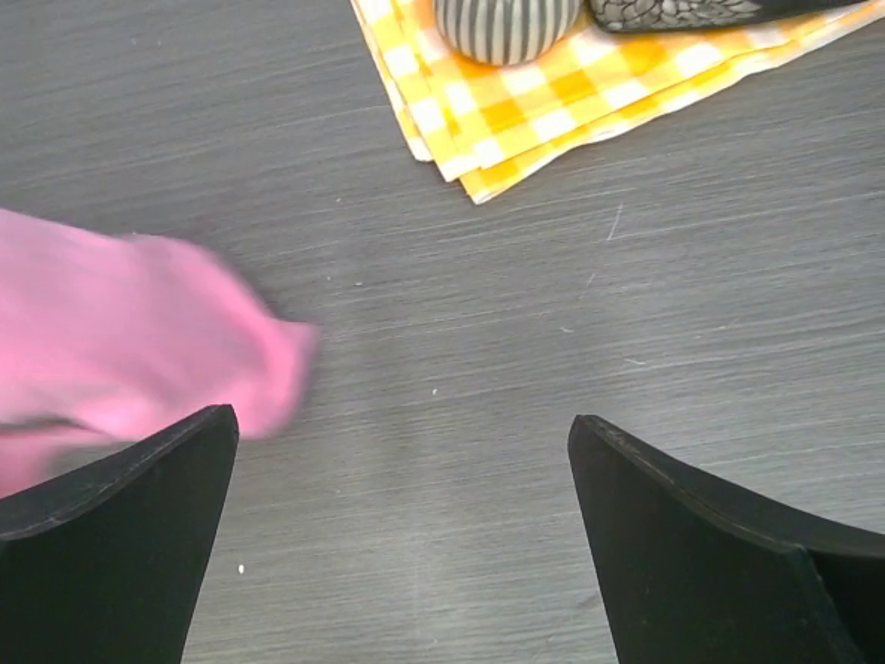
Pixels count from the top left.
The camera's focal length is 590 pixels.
Operator: Checking alignment with the ribbed grey cup at pixel (491, 30): does the arm go left or right? Use a full sentence.
Robot: To bring the tool in line with the ribbed grey cup at pixel (491, 30), nudge it right.
